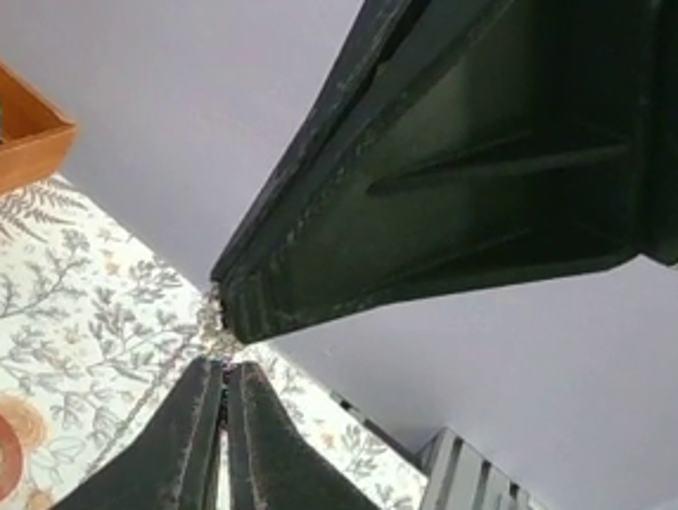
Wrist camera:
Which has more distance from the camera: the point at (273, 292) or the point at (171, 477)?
The point at (273, 292).
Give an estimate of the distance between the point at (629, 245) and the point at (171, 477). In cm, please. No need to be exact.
12 centimetres.
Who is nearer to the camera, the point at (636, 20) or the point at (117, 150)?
The point at (636, 20).
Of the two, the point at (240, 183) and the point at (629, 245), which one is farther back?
The point at (240, 183).
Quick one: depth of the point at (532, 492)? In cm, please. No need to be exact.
80 centimetres.
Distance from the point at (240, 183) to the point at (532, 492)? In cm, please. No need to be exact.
36 centimetres.
